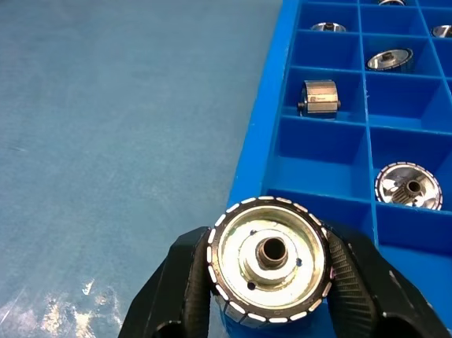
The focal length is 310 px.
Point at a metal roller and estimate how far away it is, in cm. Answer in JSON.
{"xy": [268, 255], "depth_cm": 9.0}
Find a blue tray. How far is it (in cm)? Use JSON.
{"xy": [322, 164], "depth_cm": 20.1}
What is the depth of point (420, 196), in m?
0.16
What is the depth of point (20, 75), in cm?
28.0
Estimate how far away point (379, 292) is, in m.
0.07
